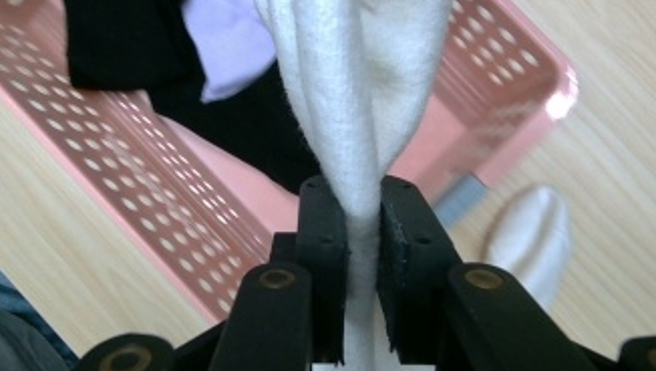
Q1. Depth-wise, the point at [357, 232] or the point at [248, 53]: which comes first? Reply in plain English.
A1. The point at [357, 232], I think.

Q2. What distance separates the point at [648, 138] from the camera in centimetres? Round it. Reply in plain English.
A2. Roughly 28 centimetres.

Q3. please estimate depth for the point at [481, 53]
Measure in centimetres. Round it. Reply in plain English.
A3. That's 25 centimetres.

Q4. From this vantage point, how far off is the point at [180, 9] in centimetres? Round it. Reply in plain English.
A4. Looks like 27 centimetres.

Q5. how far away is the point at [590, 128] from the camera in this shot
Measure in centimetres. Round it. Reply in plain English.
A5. It's roughly 28 centimetres from the lens.

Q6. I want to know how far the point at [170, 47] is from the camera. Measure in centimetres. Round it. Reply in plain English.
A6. The depth is 27 centimetres.

